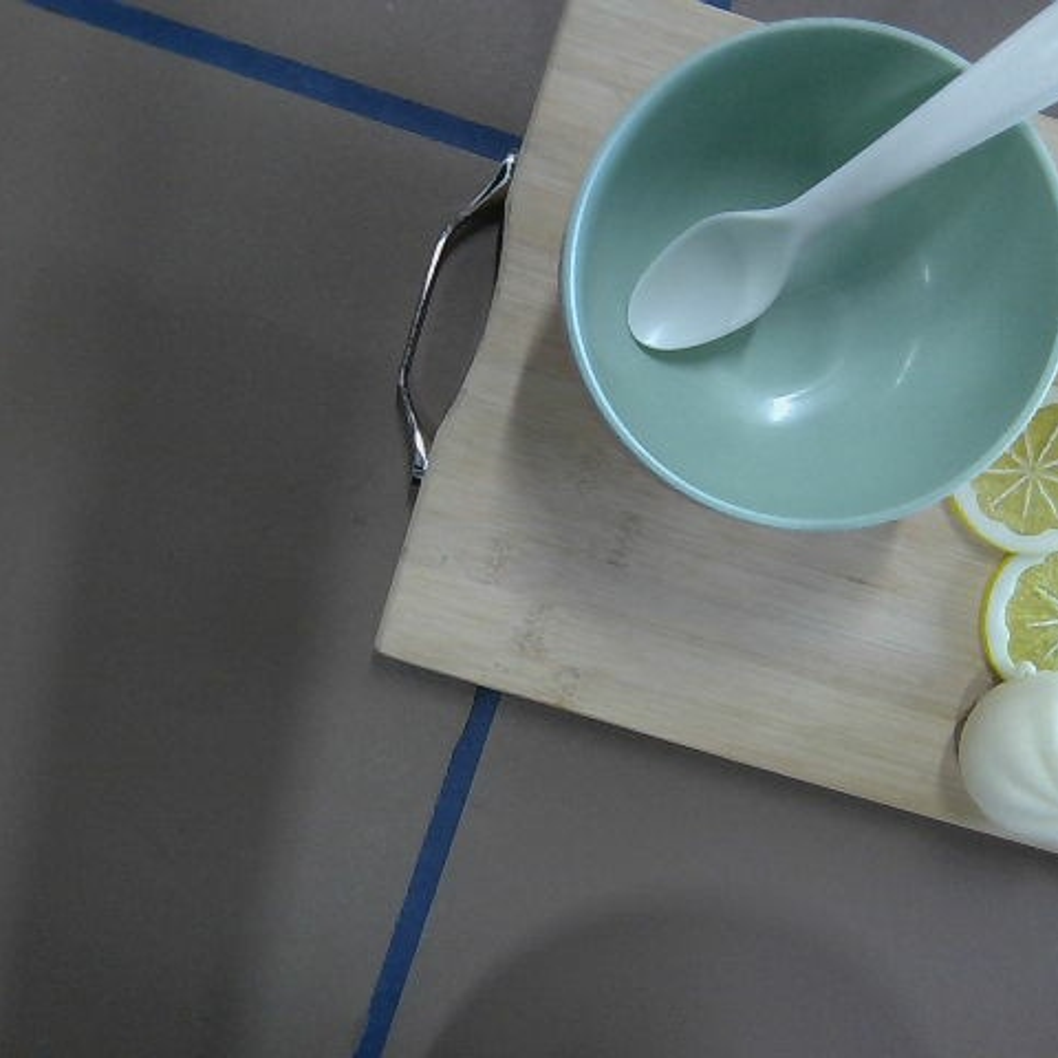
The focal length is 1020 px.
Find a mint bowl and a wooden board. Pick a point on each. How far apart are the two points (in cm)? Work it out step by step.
Mint bowl: pixel (816, 331), depth ~ 32.6 cm
Wooden board: pixel (642, 618), depth ~ 35.2 cm
Difference in the image plane ~ 10.8 cm
Depth difference = 35.2 - 32.6 = 2.6 cm
Total distance = sqrt(difference in the image plane**2 + depth difference**2) = sqrt(10.8**2 + 2.6**2) = 11.1 cm
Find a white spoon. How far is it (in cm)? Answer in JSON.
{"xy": [732, 274], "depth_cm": 30.7}
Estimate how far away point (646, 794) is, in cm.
36.5
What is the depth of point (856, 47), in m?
0.27
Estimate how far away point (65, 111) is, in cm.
34.2
